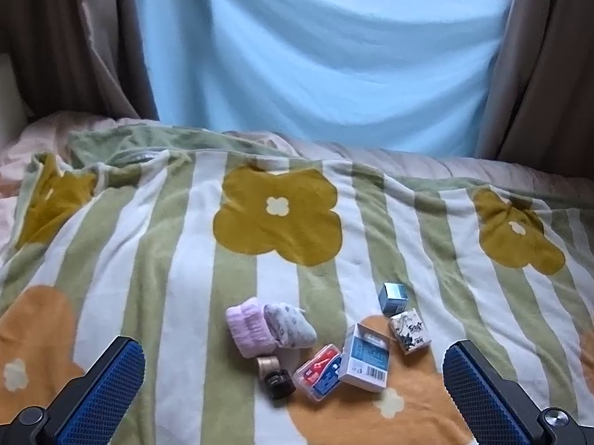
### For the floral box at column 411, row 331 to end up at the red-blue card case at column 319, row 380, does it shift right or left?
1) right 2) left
2

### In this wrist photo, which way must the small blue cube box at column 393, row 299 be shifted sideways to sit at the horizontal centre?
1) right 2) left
2

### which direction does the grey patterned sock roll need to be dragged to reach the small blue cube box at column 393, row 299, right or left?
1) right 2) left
1

